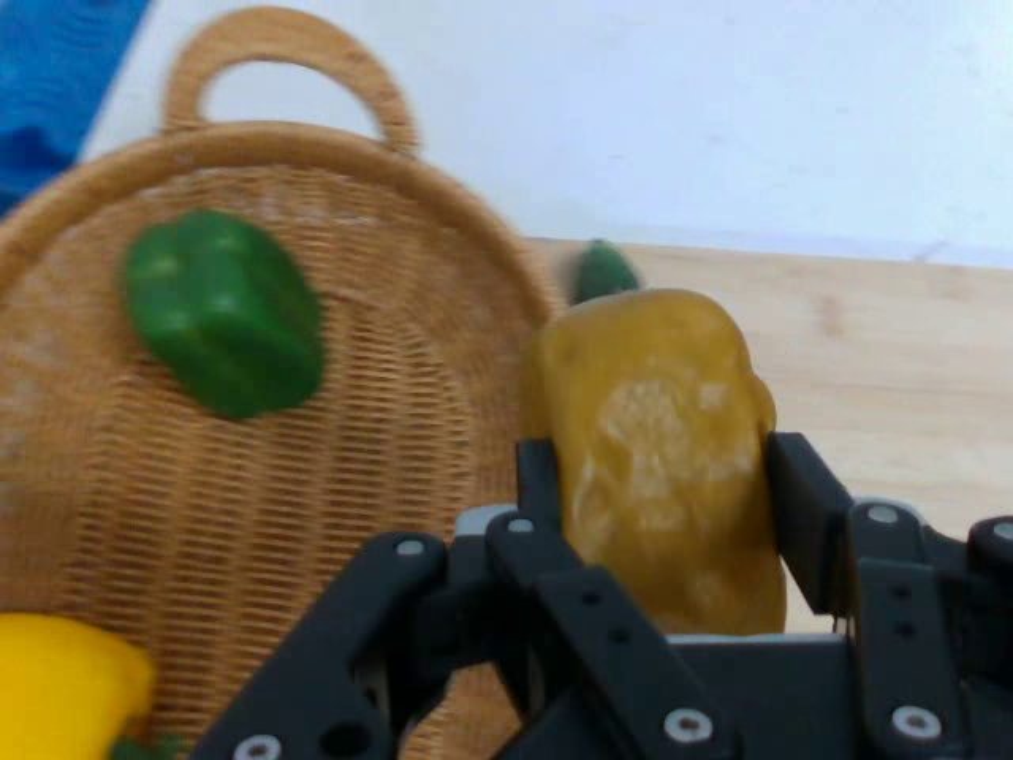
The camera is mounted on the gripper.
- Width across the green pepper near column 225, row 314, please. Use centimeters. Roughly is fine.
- about 7 centimeters
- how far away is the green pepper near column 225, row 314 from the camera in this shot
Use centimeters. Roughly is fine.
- about 38 centimeters
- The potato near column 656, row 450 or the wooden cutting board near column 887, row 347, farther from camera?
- the wooden cutting board
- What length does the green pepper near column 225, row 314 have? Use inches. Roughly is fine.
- about 4 inches
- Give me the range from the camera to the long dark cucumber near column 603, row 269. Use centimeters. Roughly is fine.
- about 44 centimeters
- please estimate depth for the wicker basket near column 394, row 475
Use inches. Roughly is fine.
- about 17 inches
